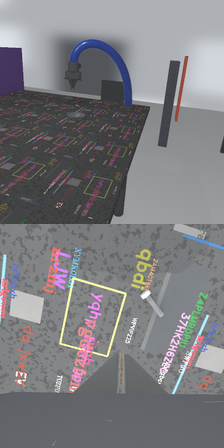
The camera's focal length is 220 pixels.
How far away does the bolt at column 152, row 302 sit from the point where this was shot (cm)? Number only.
24.6
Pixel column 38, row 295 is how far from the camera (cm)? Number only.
26.2
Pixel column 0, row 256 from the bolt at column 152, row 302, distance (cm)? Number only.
17.2
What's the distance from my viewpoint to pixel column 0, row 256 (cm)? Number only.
24.9
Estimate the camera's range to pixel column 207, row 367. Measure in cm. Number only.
27.8
